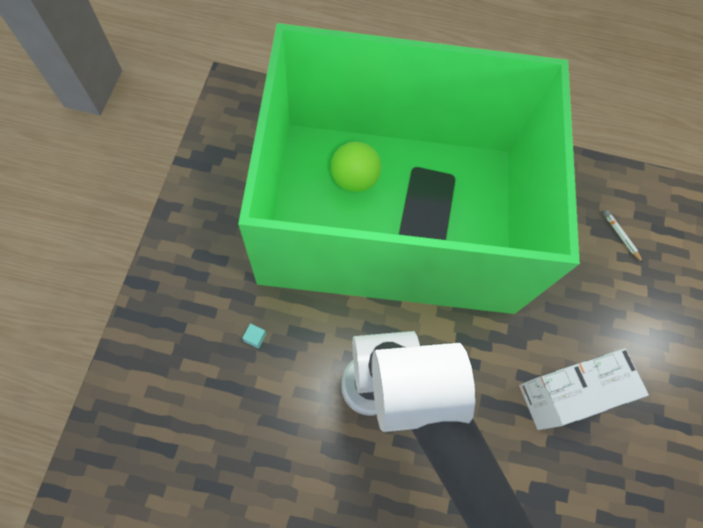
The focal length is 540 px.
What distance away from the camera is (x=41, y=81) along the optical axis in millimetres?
1767

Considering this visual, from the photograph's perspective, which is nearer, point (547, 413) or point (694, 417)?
point (547, 413)

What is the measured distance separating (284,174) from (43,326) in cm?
99.5

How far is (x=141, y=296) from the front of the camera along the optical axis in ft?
2.671

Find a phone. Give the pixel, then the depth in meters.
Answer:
(427, 204), 0.887 meters

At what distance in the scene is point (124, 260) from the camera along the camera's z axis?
1.571m

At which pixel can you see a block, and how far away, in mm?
[254, 335], 780 mm

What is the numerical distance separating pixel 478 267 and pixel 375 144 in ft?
1.140

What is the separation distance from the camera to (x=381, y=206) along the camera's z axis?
890mm

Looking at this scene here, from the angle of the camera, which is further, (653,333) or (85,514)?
(653,333)

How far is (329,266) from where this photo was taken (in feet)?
2.382

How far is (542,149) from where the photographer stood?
2.541 ft

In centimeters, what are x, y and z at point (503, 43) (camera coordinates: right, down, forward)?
(54.7, -78.9, 194.8)

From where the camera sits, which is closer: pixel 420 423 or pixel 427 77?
pixel 420 423

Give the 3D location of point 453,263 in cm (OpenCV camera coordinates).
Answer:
(12.7, -0.1, 67.4)

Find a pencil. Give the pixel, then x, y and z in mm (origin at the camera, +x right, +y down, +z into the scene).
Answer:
[622,234], at (445, -48, 893)

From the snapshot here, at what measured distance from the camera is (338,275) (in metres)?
0.755

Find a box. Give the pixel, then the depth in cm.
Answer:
(583, 390), 71.9 cm

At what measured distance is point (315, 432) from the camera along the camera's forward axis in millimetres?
762

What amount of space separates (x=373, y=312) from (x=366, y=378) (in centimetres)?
25.7

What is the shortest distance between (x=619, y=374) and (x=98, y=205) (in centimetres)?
146.8
